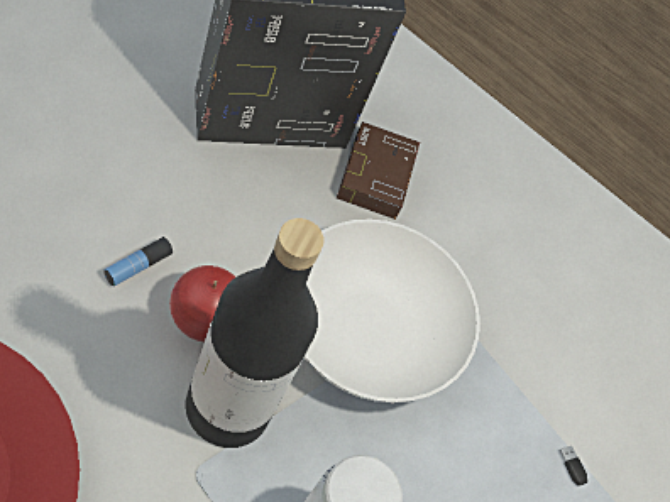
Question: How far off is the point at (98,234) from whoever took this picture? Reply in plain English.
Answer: Roughly 1060 mm.

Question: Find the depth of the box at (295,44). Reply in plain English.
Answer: It's roughly 1021 mm from the lens.

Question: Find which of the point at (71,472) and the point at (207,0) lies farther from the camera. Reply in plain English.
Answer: The point at (207,0) is deeper.

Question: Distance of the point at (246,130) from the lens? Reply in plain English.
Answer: That's 1130 mm.

